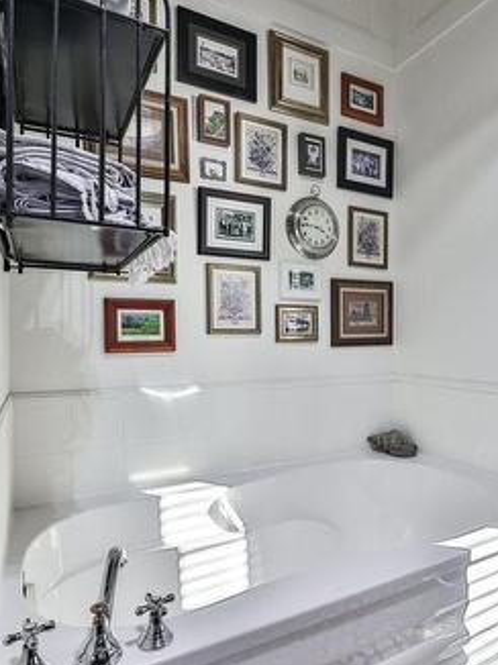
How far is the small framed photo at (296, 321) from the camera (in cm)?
219.1
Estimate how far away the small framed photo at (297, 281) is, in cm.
219.4
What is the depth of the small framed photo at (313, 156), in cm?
220.9
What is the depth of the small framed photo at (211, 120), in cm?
197.3
